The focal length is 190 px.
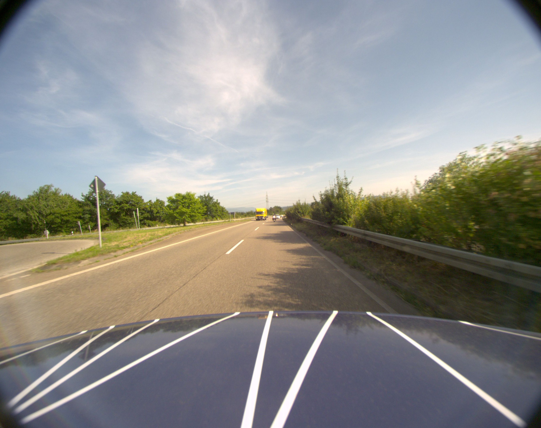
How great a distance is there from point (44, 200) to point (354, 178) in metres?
50.7

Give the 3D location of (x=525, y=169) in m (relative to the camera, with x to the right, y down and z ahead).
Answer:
(3.22, -0.59, 2.41)

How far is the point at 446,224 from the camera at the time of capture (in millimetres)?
3387

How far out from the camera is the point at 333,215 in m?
10.2

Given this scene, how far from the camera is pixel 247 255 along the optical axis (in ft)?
26.0

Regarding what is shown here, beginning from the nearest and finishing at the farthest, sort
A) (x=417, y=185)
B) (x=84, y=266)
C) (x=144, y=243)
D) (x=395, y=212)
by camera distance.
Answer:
(x=417, y=185), (x=395, y=212), (x=84, y=266), (x=144, y=243)

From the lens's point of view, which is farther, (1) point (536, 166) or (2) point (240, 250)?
(2) point (240, 250)

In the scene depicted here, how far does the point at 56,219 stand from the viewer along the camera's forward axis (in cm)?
3273

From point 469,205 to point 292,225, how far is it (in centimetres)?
1993

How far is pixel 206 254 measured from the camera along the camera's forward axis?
8376 mm

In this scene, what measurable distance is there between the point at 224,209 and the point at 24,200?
39268 mm

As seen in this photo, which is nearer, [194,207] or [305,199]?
[305,199]

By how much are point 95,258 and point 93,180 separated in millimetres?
3506

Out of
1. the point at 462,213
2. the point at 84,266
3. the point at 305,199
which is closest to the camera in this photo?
the point at 462,213

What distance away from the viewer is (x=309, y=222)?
58.1ft

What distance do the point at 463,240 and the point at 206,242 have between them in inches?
446

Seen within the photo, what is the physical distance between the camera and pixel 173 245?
11032mm

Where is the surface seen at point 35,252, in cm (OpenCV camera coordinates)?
(-1646, 254, 1325)

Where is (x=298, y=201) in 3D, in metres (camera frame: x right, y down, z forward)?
(3.63, -1.90, 25.51)

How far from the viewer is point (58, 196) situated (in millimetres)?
37213

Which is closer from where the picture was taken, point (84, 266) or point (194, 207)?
point (84, 266)

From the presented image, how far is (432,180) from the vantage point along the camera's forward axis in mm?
24088

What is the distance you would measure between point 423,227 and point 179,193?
1274 inches
